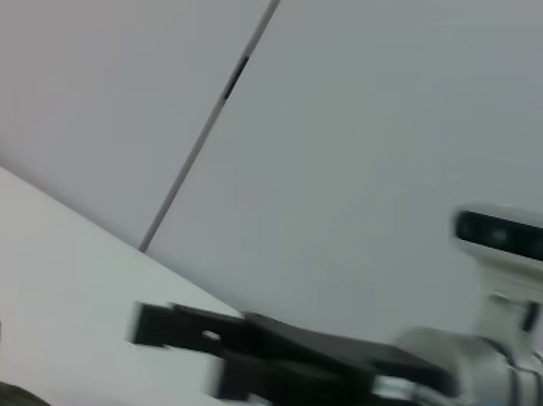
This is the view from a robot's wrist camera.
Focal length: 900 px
How much distance separates the camera from pixel [239, 27] (cm)? Return JSON.
Answer:
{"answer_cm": 77.5}
Depth to pixel [255, 208], please. (Unit: cm) Return JSON.
Answer:
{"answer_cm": 79.7}
how far away is pixel [181, 289] from the camera in this shot
(Unit: cm) Return JSON.
Answer:
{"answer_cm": 78.5}
So is pixel [224, 73] further from the camera than 110 centimeters, would you say? Return JSON.
Answer:
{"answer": false}
Please report the distance between the lens and pixel [229, 40]. (Unit: cm) Return JSON.
Answer:
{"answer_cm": 77.9}
Along the viewing direction, how far away is pixel [58, 92] (cm)? Return JSON.
Answer:
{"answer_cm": 81.4}
